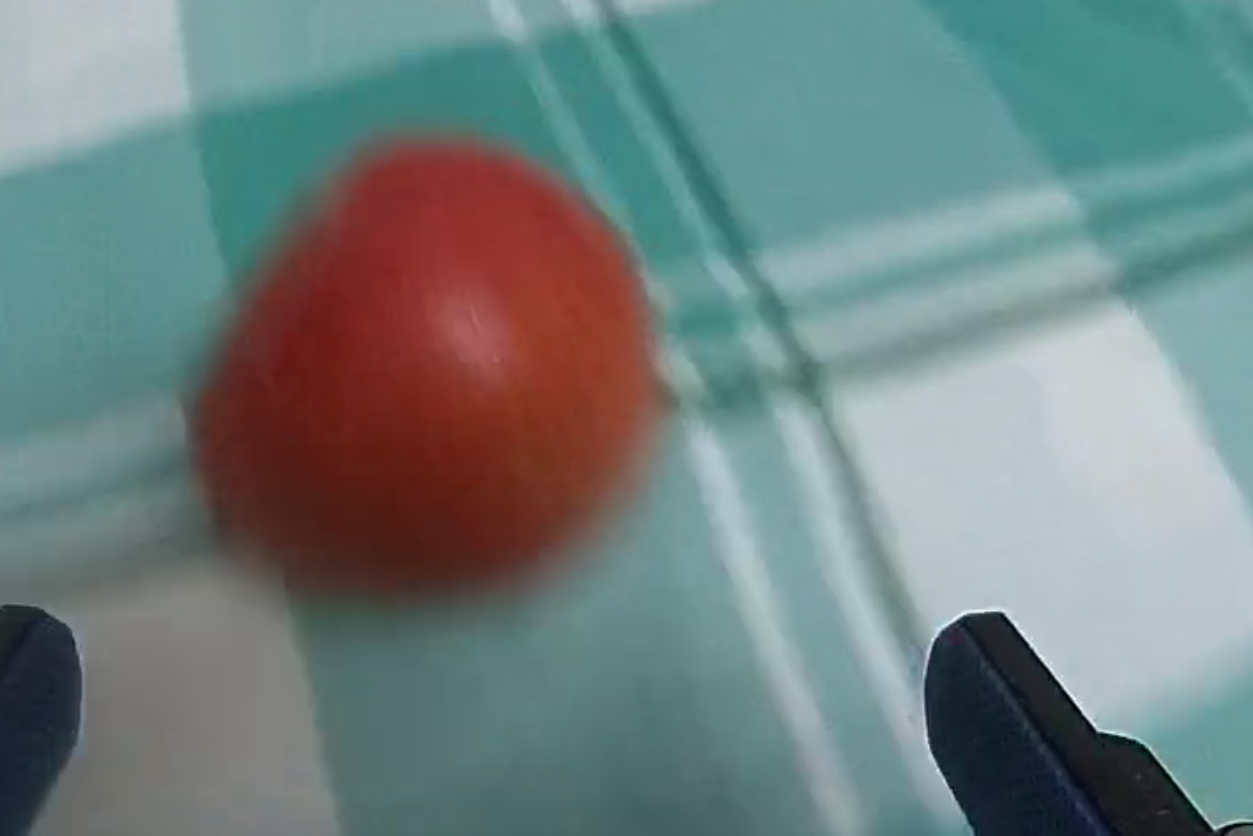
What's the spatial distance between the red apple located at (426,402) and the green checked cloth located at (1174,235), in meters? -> 0.173 meters
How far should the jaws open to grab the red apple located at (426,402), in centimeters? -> 5.4 centimeters
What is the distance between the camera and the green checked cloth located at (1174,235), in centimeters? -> 20.3 centimeters
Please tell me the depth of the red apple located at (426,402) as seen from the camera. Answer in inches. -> 5.1 inches
